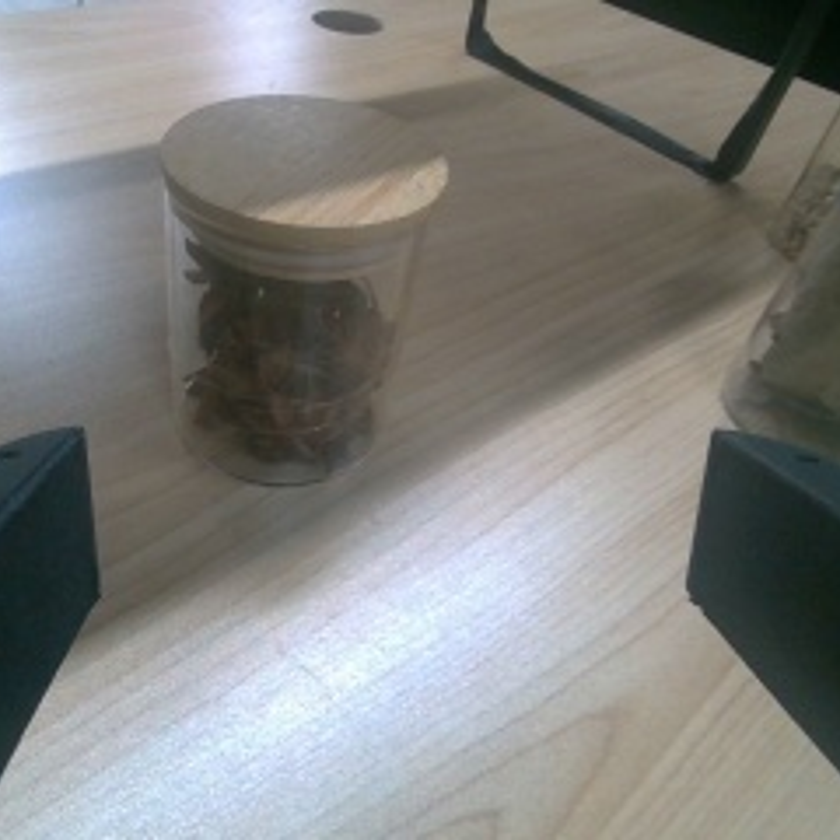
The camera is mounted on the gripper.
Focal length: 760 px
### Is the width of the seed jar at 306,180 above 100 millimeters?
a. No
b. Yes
a

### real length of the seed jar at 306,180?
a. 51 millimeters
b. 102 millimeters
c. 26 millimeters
b

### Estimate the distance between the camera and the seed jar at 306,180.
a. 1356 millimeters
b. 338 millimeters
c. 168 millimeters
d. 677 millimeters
c

